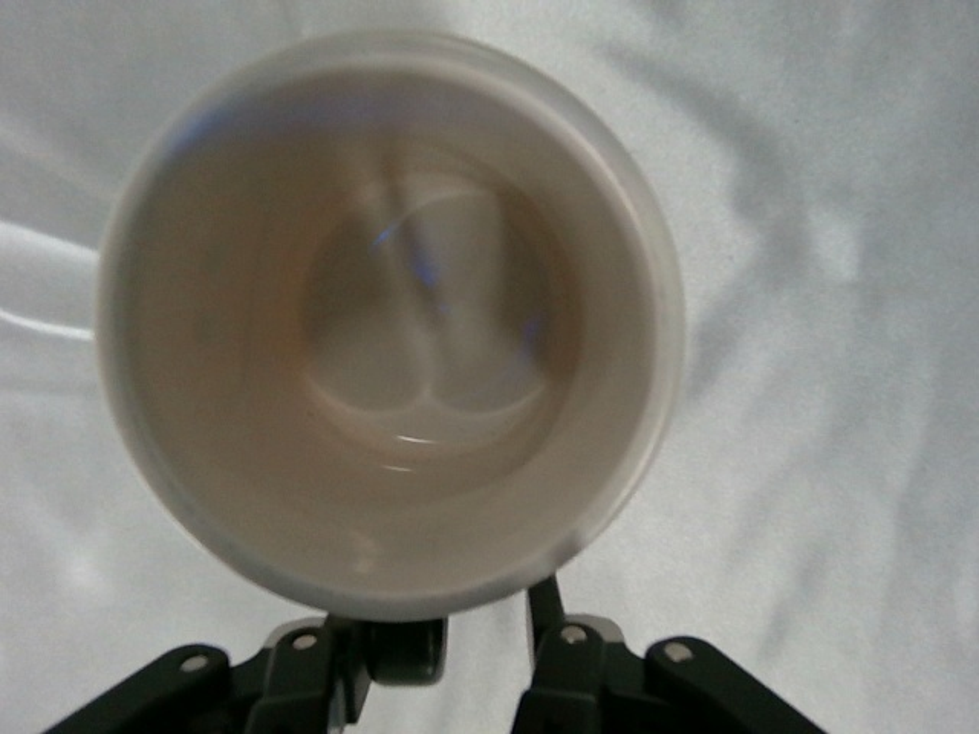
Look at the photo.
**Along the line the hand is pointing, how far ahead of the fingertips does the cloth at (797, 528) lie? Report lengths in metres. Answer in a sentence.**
Projected onto the approach axis, the distance from the fingertips to the cloth at (797, 528) comes to 0.034 m.

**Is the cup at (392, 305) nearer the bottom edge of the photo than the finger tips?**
No.

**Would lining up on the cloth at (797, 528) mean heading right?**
yes

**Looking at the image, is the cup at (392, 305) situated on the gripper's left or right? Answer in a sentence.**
To bring the tool in line with the cup at (392, 305), nudge it left.

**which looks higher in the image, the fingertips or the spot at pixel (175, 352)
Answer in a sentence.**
The spot at pixel (175, 352) is higher in the image.

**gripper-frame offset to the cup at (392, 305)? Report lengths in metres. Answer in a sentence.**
Go 0.018 m to the left, 0.077 m up and 0.017 m forward.

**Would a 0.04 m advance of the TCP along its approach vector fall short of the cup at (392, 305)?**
no

